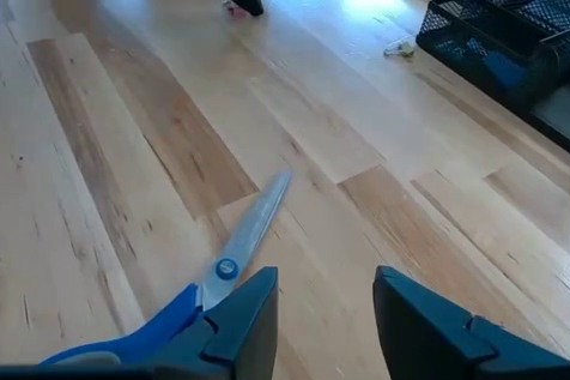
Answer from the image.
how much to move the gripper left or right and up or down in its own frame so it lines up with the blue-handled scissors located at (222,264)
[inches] 1.9 inches left, 1.4 inches down
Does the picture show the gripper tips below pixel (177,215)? yes
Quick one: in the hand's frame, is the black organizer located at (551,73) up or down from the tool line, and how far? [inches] 2.1 inches up
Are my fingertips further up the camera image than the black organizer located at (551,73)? no
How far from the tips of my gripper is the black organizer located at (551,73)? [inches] 10.8 inches
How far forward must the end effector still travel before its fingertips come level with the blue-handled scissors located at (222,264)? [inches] 3.2 inches
